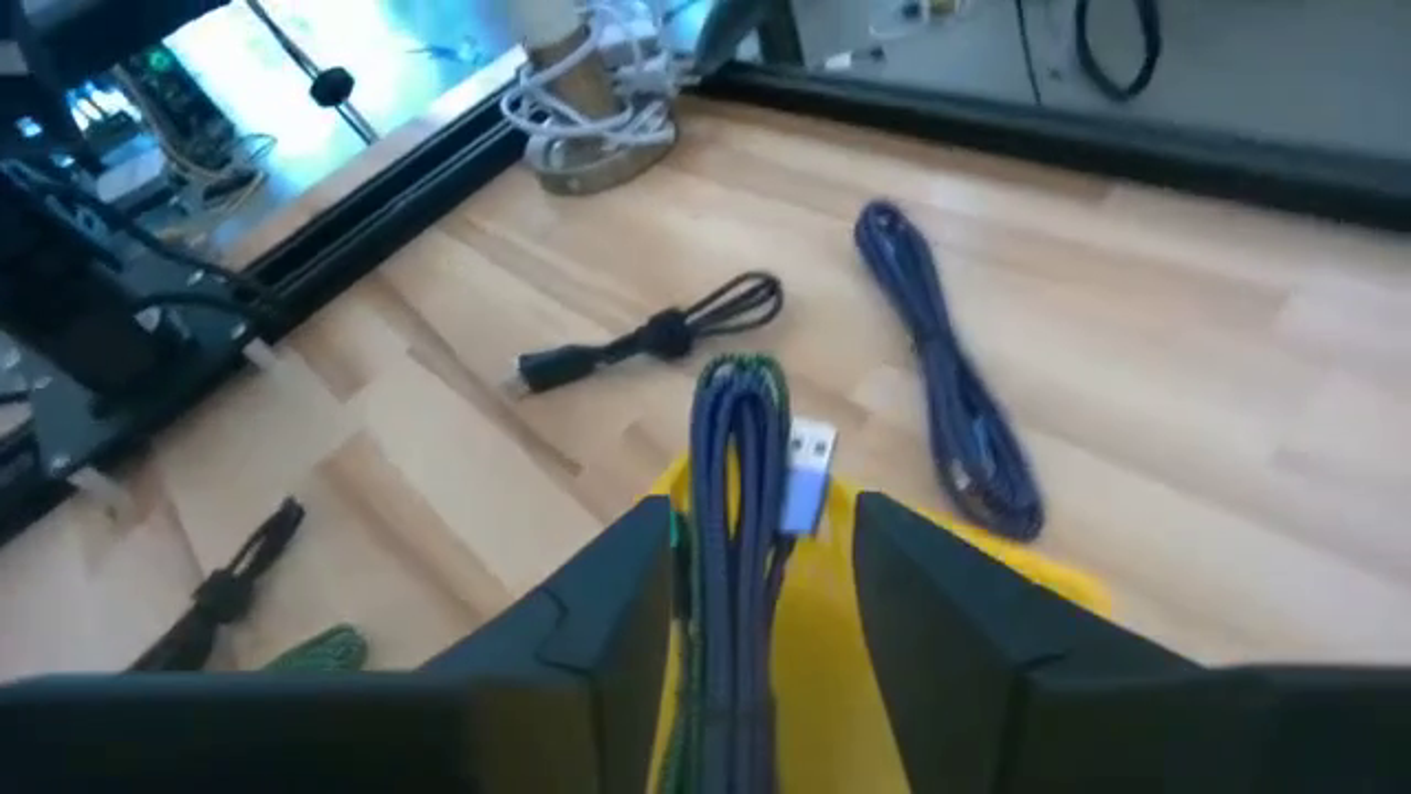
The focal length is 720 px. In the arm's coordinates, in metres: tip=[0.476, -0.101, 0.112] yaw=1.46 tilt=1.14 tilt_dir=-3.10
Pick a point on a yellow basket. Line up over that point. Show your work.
Yellow basket: pixel (841, 757)
Where the gripper would land: (879, 756)
Error right in the image ≈ -0.011 m
Error up in the image ≈ 0.001 m
Image right, in the arm's axes = (cos(yaw), sin(yaw)) = (cos(1.46), sin(1.46)) = (0.111, 0.994)
Image up, in the arm's axes = (-sin(yaw), cos(yaw)) = (-0.994, 0.111)
Move = error right × image right + error up × image up = -0.011 × (0.111, 0.994) + 0.001 × (-0.994, 0.111) = (-0.002, -0.011) m
Target = tip + move = (0.476, -0.101) + (-0.002, -0.011) = (0.474, -0.112) m
Length of the move = √((-0.002)² + (-0.011)²) = 0.011 m
Lined up to begin with (within 0.02 m)? 0.011 < 0.02, so yes
